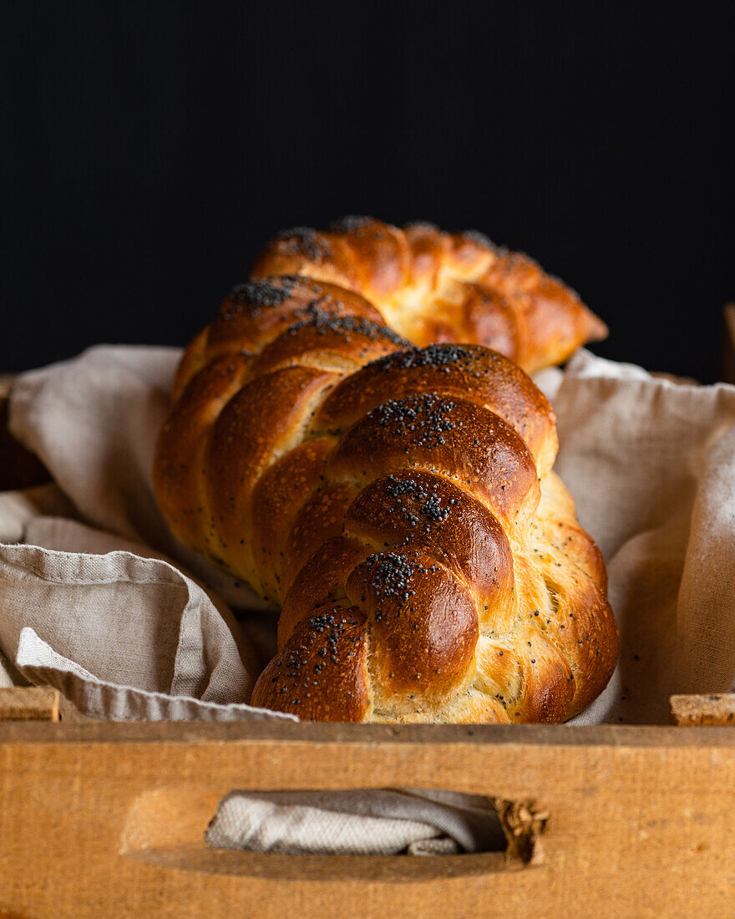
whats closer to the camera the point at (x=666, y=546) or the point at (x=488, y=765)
the point at (x=488, y=765)

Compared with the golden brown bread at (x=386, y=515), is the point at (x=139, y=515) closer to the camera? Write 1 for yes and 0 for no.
0

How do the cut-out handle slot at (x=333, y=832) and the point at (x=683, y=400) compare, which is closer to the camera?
the cut-out handle slot at (x=333, y=832)

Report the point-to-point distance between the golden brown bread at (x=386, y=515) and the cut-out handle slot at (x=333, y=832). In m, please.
0.096 metres

